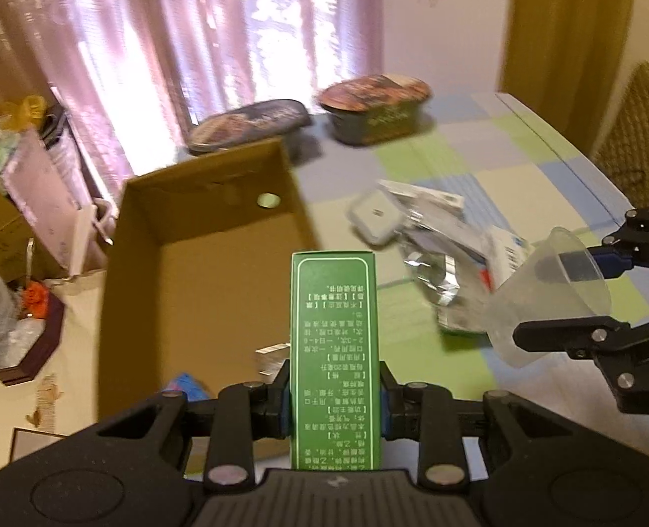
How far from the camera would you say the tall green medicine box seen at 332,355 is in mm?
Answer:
122 mm
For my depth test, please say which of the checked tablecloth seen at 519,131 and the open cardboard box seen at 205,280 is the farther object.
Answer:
The checked tablecloth
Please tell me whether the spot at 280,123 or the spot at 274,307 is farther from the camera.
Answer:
The spot at 280,123
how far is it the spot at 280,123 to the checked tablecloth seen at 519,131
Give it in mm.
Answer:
496 mm
